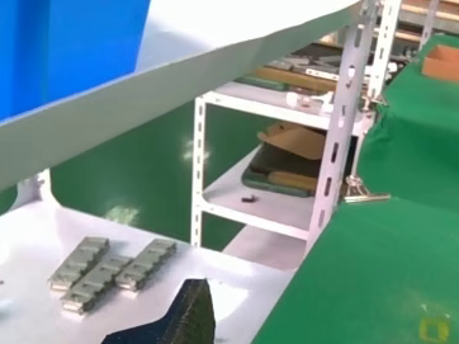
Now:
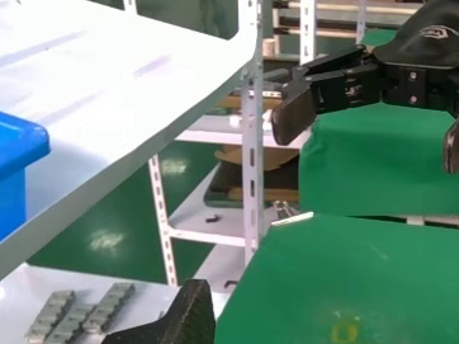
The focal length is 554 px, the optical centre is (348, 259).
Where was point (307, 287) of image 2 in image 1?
[387, 272]
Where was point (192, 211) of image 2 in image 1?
[228, 188]
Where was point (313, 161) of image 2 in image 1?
[376, 149]
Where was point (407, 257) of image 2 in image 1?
out of view
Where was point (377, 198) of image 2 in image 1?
[434, 201]
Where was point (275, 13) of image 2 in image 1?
hidden
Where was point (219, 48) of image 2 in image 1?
out of view
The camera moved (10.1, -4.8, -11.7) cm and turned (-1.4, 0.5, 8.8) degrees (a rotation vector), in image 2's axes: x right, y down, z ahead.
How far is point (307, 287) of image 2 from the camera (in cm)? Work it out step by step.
Match in image 1: (387, 272)
Lens distortion: small
With the camera's turn undone = (387, 272) rotated by (1.4, -0.5, -8.8) degrees = (383, 253)
Parallax in x = 383 - 307 = 76 px
Pixels from centre = 383 - 348 = 35 px
Depth = (focal length * move right - pixels from centre * move ahead) / parallax = (554 * 10.1 - 35 * (-11.7)) / 76 = (5595.4 - (-409.5)) / 76 = 6004.9 / 76 = 79.0 cm
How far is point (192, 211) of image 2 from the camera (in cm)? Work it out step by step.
Match in image 1: (228, 188)
Lens distortion: small
With the camera's turn undone = (228, 188) rotated by (1.4, -0.5, -8.8) degrees = (212, 194)
Parallax in x = 212 - 192 = 20 px
Pixels from centre = 212 - 348 = -136 px
Depth = (focal length * move right - pixels from centre * move ahead) / parallax = (554 * 10.1 - (-136) * (-11.7)) / 20 = (5595.4 - 1591.2) / 20 = 4004.2 / 20 = 200.2 cm
